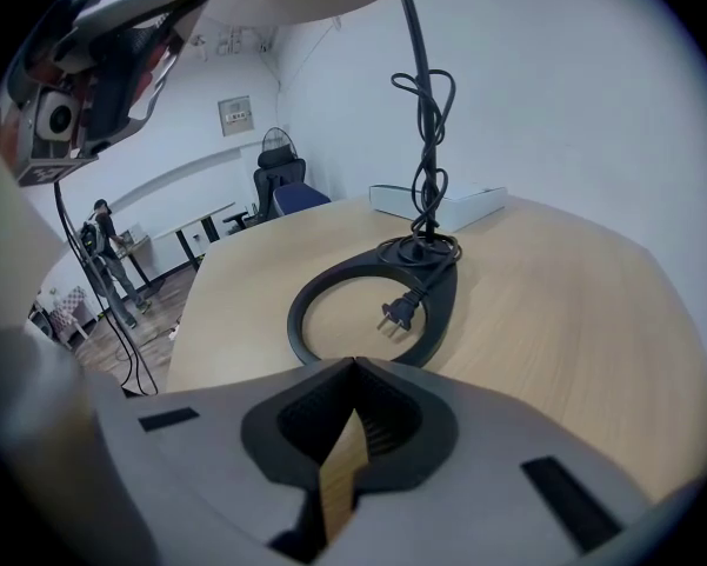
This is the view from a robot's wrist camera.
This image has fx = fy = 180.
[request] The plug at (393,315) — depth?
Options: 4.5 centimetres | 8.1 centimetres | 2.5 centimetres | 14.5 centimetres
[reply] 14.5 centimetres
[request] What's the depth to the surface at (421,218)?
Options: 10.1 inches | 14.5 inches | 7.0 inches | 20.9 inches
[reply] 7.0 inches
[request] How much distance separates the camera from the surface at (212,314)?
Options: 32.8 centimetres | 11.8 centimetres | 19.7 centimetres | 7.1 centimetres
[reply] 19.7 centimetres
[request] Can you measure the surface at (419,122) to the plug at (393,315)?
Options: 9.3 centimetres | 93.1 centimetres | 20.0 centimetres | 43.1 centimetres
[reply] 20.0 centimetres
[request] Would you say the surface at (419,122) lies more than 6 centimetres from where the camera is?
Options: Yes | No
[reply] Yes
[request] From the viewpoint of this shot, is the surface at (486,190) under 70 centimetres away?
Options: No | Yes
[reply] Yes
